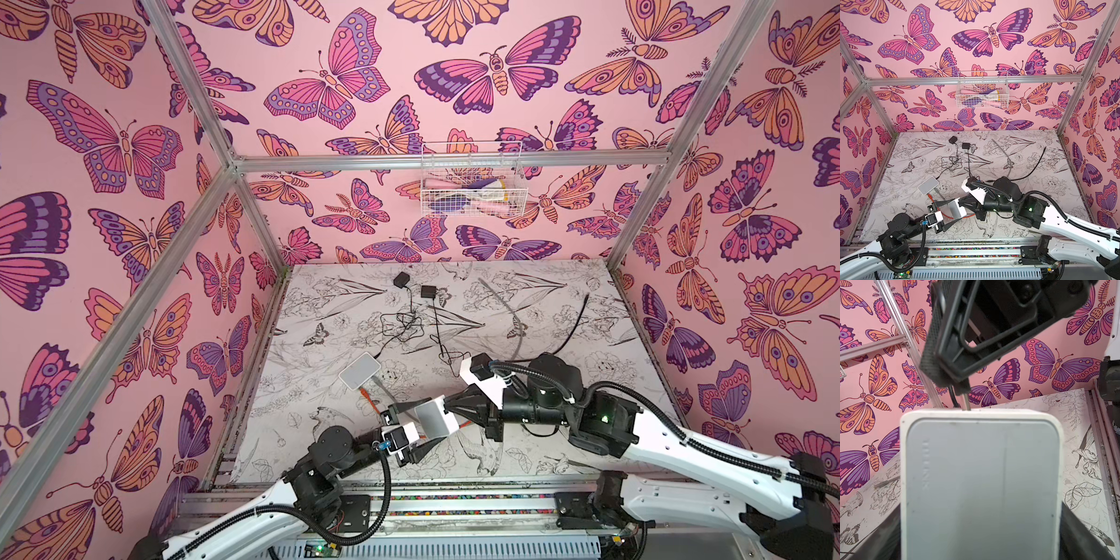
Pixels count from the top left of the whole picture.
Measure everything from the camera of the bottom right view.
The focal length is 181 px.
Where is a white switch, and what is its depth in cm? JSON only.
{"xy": [981, 487], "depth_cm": 7.6}
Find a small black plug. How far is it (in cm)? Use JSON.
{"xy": [965, 395], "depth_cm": 8.8}
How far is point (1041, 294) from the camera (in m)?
0.105
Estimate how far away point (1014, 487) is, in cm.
7.7
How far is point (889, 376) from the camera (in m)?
0.796
